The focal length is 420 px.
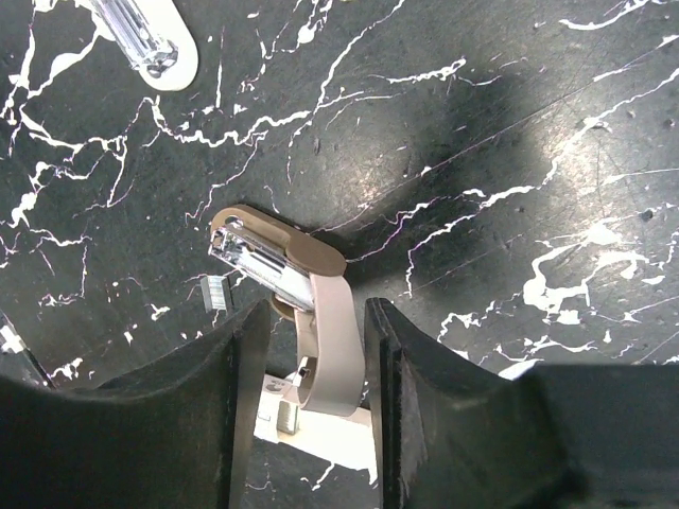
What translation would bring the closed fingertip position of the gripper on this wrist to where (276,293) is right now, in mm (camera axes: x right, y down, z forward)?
(-19, -2, 27)

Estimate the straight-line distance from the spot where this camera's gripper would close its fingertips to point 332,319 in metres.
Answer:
0.009

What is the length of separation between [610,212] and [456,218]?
52 millimetres

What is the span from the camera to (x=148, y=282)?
0.229 metres

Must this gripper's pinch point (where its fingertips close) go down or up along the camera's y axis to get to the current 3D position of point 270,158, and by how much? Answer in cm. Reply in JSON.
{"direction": "up", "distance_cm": 6.0}

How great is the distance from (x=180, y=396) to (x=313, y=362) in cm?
7.4

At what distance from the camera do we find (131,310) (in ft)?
0.789

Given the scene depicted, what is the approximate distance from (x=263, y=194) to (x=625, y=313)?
0.499ft

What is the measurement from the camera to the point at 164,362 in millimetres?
87

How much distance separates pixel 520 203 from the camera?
153mm

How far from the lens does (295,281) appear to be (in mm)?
171

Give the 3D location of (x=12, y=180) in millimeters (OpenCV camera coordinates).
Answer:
(-190, -45, 239)

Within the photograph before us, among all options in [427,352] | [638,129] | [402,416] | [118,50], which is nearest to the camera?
[402,416]

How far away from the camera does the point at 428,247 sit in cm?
17.0

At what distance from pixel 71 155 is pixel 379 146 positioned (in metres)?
0.166

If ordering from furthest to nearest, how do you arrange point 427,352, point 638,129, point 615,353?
point 615,353, point 638,129, point 427,352

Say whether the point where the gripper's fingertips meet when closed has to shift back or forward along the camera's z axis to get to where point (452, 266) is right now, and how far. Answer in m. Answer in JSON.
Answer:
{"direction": "forward", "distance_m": 0.020}

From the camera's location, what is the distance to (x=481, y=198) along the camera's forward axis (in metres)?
0.157

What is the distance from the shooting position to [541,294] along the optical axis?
0.161 meters

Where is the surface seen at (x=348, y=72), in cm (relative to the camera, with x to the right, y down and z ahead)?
(0.3, -7.0, 15.8)

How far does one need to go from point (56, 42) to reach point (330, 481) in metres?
0.265

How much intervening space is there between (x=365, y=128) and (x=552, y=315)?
0.103 m

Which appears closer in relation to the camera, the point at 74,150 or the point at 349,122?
the point at 349,122

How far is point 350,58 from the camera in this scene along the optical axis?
0.156m

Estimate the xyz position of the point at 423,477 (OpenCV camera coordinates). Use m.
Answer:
(0.013, 0.034, 0.064)

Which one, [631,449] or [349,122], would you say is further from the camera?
[349,122]

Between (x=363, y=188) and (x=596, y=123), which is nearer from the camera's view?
(x=596, y=123)
